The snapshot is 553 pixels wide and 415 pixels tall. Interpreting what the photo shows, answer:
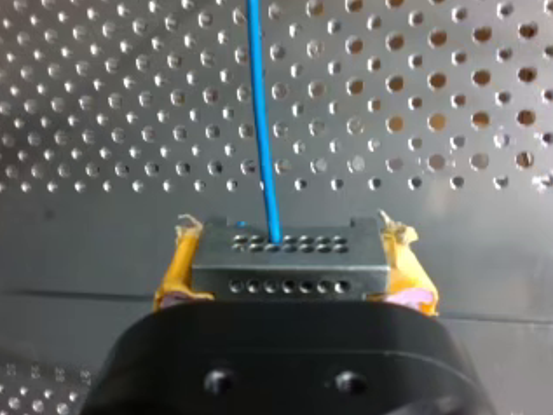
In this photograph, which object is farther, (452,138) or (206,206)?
(206,206)

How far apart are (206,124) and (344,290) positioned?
0.221 m

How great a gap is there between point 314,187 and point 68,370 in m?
0.220

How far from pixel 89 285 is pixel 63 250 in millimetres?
30

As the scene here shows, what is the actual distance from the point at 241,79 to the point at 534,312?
20.4 centimetres

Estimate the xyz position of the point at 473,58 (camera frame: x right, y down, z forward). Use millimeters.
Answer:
(99, -75, 265)

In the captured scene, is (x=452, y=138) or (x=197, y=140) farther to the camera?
(x=197, y=140)

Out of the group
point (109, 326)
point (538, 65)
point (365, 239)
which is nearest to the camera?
point (365, 239)

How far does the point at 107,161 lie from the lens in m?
0.338

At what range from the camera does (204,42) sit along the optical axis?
0.307 m

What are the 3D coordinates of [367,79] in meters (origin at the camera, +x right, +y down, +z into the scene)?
(0.049, -0.069, 0.283)

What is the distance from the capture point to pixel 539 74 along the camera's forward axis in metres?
0.256

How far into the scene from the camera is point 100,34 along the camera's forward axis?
1.073 ft

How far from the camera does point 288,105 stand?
11.79 inches

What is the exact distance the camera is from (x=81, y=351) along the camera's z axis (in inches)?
14.37

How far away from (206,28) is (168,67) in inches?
1.28

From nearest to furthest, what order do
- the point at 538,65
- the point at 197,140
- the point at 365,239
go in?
the point at 365,239
the point at 538,65
the point at 197,140

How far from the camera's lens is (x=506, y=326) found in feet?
0.907

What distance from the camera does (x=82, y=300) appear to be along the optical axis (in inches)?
14.14

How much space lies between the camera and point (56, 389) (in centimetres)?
37.5

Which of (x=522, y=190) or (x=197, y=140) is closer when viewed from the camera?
(x=522, y=190)

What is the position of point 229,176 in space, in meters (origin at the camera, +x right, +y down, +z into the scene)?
(-0.028, -0.018, 0.316)

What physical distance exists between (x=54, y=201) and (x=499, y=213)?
0.277 metres
